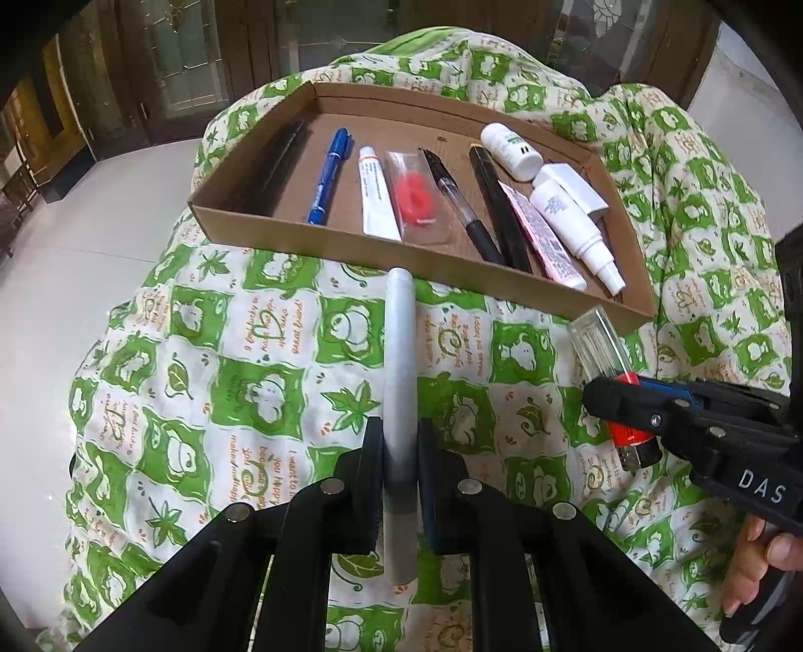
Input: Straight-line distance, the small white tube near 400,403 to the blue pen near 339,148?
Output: about 205 mm
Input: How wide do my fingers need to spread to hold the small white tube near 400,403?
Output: about 12 mm
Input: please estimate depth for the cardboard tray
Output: about 249 mm
